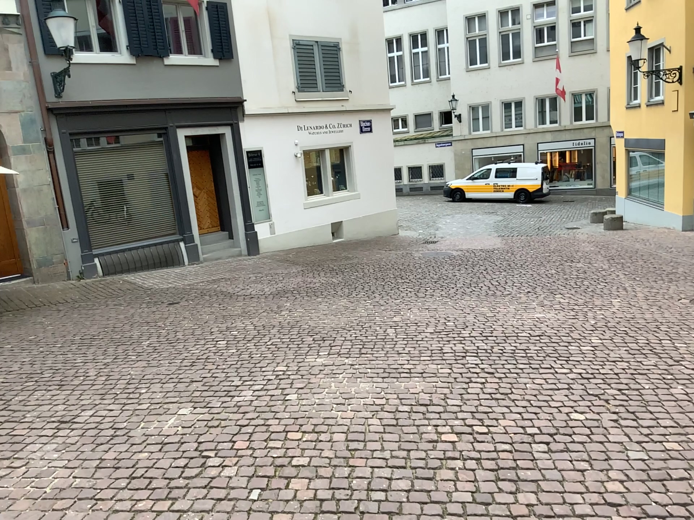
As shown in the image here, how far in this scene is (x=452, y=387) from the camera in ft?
13.9

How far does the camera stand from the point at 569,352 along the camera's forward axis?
499cm

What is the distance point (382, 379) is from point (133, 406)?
6.04 ft

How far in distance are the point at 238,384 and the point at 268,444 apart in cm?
115

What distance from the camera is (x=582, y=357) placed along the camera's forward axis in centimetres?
484

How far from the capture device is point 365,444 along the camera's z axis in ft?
11.0

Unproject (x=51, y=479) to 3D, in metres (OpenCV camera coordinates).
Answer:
(-1.53, 1.16, 3.06)

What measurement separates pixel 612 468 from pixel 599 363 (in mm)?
1837

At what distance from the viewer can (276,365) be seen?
4914 mm

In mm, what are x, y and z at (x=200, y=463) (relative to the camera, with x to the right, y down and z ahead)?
(-778, 1125, 3199)

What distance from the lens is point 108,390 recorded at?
453 cm

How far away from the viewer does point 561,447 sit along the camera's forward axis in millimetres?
3256

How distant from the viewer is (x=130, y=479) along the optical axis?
3.04 metres

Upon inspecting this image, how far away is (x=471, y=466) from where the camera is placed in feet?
10.1

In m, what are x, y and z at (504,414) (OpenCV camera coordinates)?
(1.05, 1.00, 3.73)
